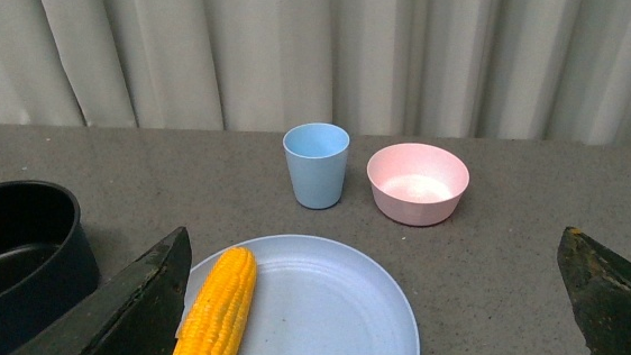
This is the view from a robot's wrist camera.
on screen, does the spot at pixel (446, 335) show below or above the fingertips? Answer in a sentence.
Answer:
In the image, the spot at pixel (446, 335) is below the fingertips.
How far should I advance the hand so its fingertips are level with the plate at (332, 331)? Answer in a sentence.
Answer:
It's 0.175 m.
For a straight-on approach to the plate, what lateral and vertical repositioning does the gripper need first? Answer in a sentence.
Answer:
Shift 0.006 m left and 0.270 m down.
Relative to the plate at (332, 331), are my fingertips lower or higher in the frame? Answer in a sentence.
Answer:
The fingertips are higher in the frame.
